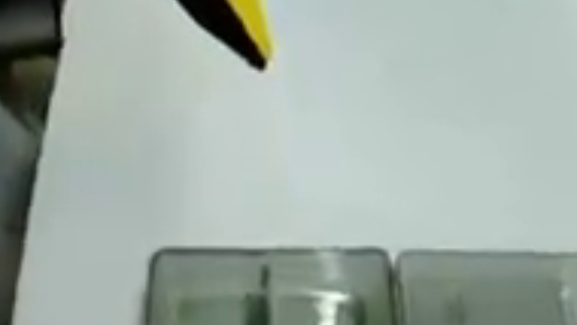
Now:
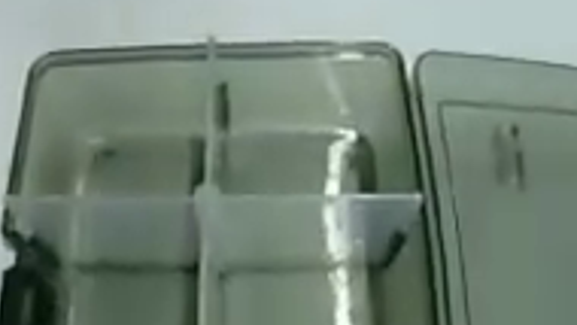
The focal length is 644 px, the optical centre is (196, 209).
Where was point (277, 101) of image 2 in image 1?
[302, 274]
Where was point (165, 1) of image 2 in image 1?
[218, 187]
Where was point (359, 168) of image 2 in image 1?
[354, 315]
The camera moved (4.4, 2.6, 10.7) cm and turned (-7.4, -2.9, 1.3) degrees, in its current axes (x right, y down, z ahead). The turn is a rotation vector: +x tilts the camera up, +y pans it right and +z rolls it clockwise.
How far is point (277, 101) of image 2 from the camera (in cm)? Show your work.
Same point in image 1: (302, 274)
Lens distortion: small
With the camera's turn undone = (302, 274) rotated by (7.4, 2.9, -1.3) degrees = (336, 188)
Parallax in y = 188 − 101 = 87 px
Pixels from centre = 188 − 209 = -21 px
Depth = (focal length × move down − pixels from centre × move ahead) ÷ parallax = (644 × 2.6 − (-21) × 10.7) ÷ 87 = (1674.4 − (-224.7)) ÷ 87 = 1899.1 ÷ 87 = 21.8 cm
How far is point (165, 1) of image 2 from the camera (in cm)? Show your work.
Same point in image 1: (218, 187)
Lens distortion: too large to triangulate
Depth by eye ≈ 26.0 cm
